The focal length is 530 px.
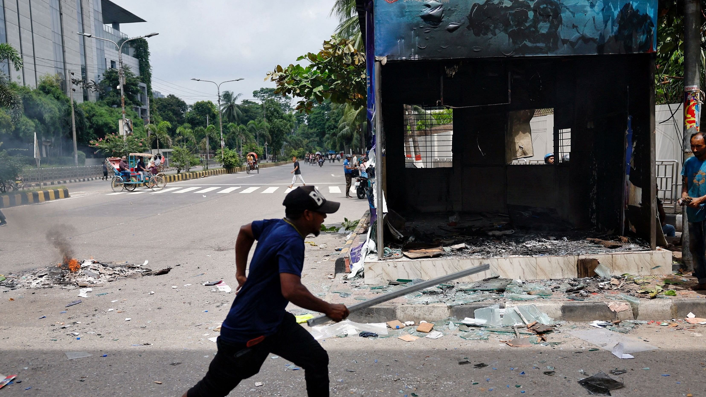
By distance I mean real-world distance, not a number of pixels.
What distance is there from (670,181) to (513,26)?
7.12m

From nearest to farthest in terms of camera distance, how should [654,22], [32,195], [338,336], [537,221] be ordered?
[338,336] → [654,22] → [537,221] → [32,195]

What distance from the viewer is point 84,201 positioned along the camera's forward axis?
706 inches

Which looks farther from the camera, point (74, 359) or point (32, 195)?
point (32, 195)

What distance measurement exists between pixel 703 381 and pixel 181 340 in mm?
3930

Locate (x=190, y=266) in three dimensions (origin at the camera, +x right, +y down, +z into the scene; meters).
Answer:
(-2.33, 0.98, 7.66)

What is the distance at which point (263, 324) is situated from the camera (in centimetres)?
256

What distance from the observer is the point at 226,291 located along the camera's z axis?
6.29m

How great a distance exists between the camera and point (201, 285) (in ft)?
21.7

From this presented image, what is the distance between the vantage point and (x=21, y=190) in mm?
19435

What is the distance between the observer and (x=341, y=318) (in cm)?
255

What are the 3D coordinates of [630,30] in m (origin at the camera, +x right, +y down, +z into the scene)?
(3.17, -1.92, 6.11)

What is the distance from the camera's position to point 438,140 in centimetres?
1075

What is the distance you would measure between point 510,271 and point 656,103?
11.8 m

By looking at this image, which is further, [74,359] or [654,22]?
[654,22]

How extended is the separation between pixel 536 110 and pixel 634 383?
7.98 metres

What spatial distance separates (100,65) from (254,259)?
7466 cm

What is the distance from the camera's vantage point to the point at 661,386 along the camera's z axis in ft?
11.3

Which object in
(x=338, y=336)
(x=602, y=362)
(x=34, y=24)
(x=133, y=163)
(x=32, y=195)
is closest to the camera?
(x=602, y=362)

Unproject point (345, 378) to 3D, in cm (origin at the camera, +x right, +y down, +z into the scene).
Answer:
(-5, 125, 370)

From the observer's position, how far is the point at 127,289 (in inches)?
256

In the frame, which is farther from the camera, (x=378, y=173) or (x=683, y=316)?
(x=378, y=173)

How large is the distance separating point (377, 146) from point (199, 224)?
6.92m
